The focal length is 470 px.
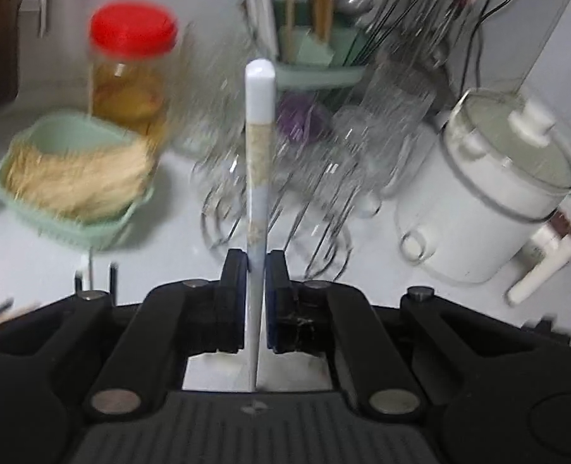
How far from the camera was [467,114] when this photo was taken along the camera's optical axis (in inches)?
18.60

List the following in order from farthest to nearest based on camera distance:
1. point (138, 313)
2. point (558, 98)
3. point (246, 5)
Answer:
point (558, 98), point (246, 5), point (138, 313)

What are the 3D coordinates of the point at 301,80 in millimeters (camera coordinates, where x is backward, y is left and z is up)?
(-504, -19, 165)

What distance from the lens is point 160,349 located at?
0.255ft

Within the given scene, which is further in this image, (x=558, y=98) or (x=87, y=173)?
(x=558, y=98)

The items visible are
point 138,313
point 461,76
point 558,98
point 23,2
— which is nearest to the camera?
point 138,313

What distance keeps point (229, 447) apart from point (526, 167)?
45.8 centimetres

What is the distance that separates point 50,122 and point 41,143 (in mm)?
23

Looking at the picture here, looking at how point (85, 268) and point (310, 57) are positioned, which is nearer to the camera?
point (85, 268)

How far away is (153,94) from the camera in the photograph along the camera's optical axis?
0.47m

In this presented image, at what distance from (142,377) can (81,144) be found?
44.3cm

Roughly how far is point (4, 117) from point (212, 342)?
52.2cm

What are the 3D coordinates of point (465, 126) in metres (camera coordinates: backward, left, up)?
(-0.462, -0.188, 0.104)

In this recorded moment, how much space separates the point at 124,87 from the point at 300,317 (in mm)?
401

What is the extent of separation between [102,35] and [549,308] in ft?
2.10

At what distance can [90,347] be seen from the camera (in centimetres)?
8.0

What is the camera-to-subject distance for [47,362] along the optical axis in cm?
6.6

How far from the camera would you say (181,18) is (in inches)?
19.76

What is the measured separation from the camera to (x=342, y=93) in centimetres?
56.5

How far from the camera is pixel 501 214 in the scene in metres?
0.46

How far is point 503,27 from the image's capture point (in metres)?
0.81

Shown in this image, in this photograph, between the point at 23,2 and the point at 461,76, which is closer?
the point at 23,2

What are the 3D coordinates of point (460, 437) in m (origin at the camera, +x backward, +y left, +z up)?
(-0.054, -0.022, -0.027)
